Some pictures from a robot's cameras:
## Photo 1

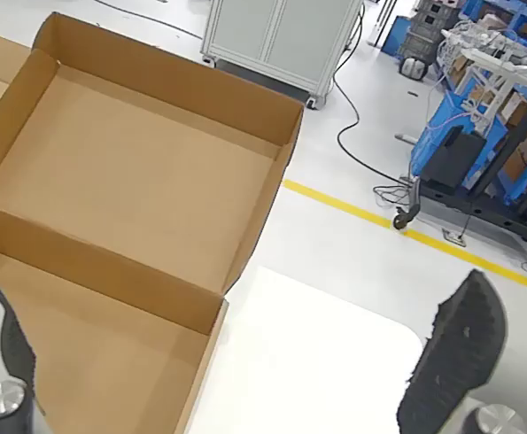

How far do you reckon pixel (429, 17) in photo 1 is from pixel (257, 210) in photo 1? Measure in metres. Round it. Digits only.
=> 5.6
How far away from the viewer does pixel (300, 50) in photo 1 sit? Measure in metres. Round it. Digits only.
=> 3.0
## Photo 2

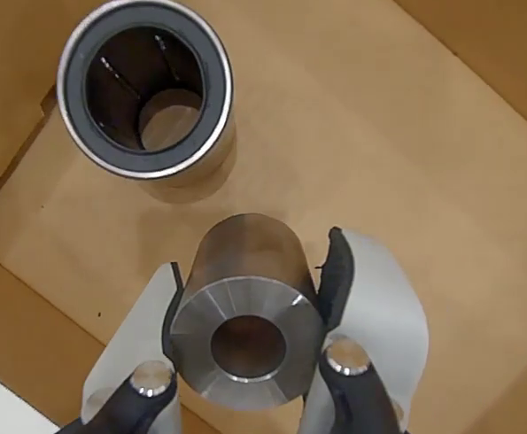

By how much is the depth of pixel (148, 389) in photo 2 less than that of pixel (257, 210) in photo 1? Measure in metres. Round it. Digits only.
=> 0.4
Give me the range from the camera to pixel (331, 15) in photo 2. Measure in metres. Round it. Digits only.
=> 0.2
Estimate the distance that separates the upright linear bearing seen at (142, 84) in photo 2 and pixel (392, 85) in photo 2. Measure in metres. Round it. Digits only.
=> 0.1
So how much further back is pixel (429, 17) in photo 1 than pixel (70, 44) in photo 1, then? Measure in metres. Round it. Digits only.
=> 4.7
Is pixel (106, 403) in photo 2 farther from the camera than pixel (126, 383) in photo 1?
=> Nope.
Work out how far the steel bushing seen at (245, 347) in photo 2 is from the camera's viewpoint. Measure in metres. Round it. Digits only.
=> 0.1
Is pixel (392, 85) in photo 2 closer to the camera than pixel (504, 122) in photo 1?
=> Yep.
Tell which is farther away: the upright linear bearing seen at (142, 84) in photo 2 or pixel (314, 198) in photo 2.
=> pixel (314, 198) in photo 2
